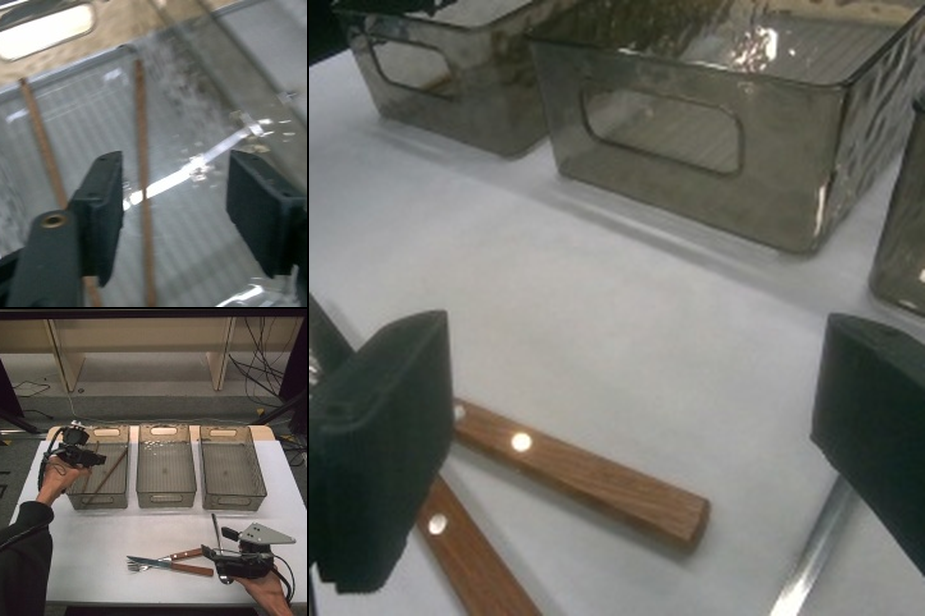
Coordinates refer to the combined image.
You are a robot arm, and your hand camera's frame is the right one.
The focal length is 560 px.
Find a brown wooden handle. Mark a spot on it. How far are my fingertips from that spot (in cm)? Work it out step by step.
Where the fingertips would meet: at (626, 340), depth: about 11.2 cm
Brown wooden handle: at (585, 473), depth: about 17.2 cm
Forward = object depth - fingertip depth = 17.2 - 11.2 = 6.0 cm
Right of the fingertips: about -0.8 cm
Down from the fingertips: about 4.4 cm
Distance = sqrt(forward^2 + right^2 + down^2) = sqrt(6.0^2 + (-0.8)^2 + 4.4^2) = 7.5 cm
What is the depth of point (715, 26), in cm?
40.4
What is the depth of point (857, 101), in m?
0.195
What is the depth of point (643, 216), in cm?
27.5
